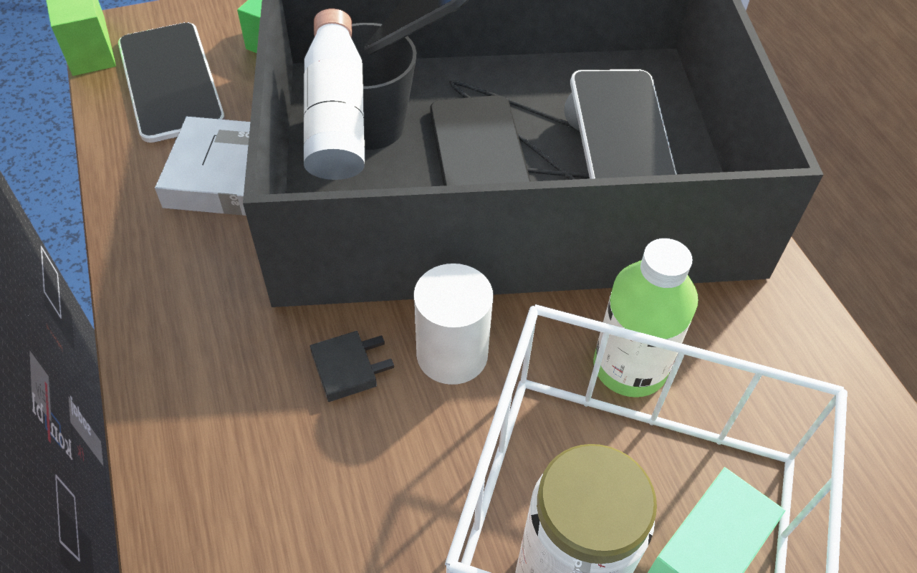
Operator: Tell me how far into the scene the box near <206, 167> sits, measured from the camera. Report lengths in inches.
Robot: approx. 28.1 inches
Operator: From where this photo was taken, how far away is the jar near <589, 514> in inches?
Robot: approx. 16.5 inches
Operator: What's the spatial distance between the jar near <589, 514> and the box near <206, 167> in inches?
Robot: approx. 18.1 inches
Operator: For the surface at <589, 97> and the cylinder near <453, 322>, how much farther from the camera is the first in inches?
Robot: approx. 6.7 inches
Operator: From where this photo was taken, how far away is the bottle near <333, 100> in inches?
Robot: approx. 24.8 inches
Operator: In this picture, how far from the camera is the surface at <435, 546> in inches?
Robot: approx. 21.6 inches
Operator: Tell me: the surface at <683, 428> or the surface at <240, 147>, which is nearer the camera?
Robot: the surface at <683, 428>
